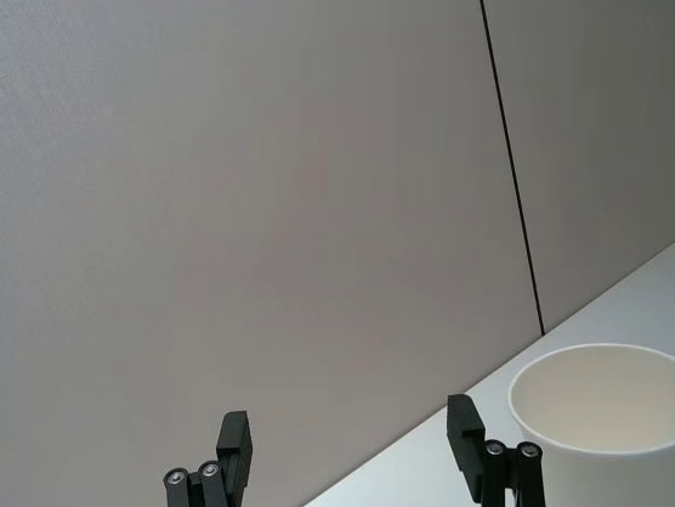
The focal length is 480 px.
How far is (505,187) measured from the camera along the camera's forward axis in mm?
460

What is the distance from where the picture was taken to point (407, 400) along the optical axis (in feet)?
1.394

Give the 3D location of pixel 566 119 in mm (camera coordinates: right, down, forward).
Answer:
(235, -137, 495)

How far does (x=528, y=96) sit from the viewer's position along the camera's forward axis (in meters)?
0.463

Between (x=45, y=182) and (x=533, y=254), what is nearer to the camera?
(x=45, y=182)

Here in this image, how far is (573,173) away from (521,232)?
0.099 metres

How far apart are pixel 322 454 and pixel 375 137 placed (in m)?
0.257

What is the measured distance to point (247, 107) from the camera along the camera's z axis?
0.324 meters

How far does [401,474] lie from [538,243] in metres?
0.267

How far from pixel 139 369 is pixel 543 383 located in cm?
24.5

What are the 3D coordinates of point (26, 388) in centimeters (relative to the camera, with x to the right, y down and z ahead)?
(-18.3, 7.9, 27.4)

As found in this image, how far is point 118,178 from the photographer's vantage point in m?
0.288

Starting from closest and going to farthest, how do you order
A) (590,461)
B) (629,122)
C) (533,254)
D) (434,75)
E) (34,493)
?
(590,461), (34,493), (434,75), (533,254), (629,122)

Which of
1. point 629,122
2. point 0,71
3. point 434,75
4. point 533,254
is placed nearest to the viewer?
point 0,71

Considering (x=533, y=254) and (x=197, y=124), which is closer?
(x=197, y=124)

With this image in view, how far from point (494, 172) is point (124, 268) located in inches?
13.03

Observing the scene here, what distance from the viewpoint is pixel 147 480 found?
315 mm

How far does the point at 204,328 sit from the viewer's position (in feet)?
1.066

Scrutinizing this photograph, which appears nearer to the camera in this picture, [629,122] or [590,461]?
[590,461]

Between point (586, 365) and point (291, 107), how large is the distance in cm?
25.0

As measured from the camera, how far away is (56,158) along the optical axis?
271 millimetres

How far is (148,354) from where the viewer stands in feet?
1.010

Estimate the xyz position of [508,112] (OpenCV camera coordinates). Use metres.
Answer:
(0.160, -0.132, 0.451)
